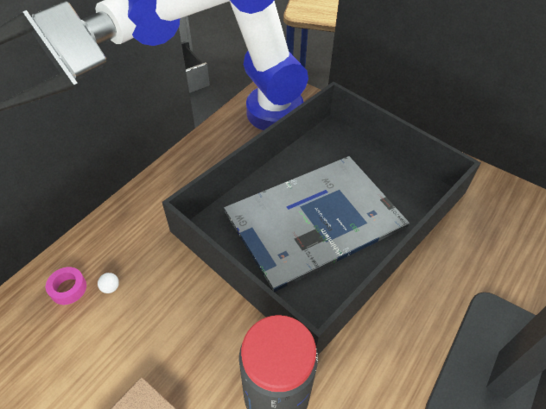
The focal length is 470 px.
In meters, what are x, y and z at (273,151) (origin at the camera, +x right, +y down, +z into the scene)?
(0.001, -0.095, 0.835)

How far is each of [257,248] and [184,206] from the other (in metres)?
0.130

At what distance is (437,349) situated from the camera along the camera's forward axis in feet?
2.065

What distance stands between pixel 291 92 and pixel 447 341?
1.578 feet

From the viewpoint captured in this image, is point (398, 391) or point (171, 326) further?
point (171, 326)

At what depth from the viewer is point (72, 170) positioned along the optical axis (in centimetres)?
107.6

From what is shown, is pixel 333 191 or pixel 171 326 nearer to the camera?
pixel 171 326

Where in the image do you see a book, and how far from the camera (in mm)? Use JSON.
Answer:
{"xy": [314, 222], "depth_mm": 742}

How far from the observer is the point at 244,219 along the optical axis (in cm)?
74.4

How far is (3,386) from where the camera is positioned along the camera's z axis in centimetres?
59.4

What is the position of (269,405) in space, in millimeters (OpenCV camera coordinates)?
(-4, 211, 490)

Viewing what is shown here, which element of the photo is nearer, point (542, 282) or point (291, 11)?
point (542, 282)

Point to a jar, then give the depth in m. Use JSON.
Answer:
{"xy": [277, 365], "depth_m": 0.463}

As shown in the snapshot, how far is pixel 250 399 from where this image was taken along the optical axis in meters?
0.512

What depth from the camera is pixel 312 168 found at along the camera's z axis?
0.830 m

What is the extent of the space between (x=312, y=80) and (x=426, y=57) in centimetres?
106.5

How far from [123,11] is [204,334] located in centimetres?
48.9

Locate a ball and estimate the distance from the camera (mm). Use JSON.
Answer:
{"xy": [108, 283], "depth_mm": 658}

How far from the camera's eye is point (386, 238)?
0.738 metres

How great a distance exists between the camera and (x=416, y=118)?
1.251 metres
